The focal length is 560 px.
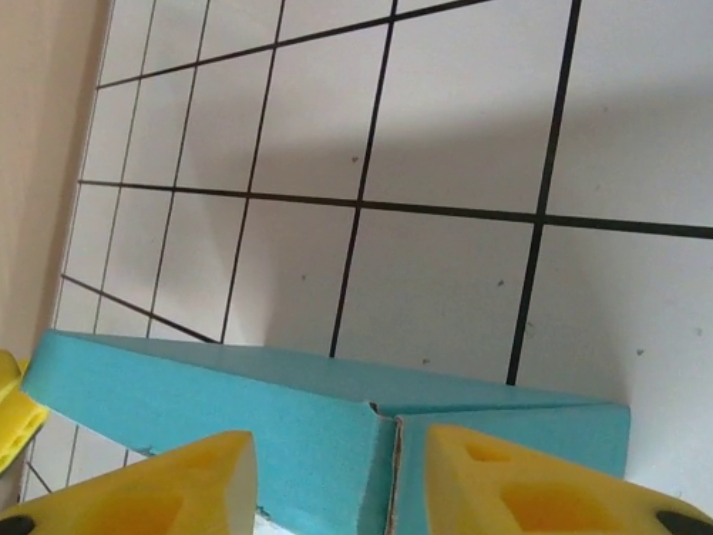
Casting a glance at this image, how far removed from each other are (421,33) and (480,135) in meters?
0.069

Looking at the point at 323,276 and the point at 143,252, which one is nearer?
the point at 323,276

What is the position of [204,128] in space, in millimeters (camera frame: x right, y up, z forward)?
(-114, 104, 411)

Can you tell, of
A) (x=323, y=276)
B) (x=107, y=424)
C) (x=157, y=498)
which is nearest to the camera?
(x=157, y=498)

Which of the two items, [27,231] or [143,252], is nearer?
[143,252]

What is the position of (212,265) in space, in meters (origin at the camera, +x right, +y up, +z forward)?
(-0.099, 0.002, 0.383)

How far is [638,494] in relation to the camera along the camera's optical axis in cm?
6.9

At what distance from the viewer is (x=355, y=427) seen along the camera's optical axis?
0.374 feet

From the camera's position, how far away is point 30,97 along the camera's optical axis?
610mm

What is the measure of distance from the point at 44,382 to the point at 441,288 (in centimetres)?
17.3

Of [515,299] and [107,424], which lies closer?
[107,424]

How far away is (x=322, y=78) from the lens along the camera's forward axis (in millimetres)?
327

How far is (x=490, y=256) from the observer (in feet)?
0.792

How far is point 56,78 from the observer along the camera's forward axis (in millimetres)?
625

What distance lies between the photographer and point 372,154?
294 millimetres

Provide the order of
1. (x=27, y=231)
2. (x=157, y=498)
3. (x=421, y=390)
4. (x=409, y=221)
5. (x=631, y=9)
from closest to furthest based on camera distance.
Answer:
1. (x=157, y=498)
2. (x=421, y=390)
3. (x=631, y=9)
4. (x=409, y=221)
5. (x=27, y=231)

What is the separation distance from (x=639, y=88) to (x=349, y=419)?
17.0 cm

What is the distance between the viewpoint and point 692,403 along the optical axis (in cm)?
18.7

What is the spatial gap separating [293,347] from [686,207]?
20.3 centimetres

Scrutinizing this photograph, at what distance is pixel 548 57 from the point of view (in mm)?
233

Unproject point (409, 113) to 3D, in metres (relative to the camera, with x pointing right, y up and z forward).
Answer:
(0.026, 0.077, 0.280)

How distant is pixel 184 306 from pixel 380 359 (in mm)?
186

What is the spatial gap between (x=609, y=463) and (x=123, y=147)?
1.544ft
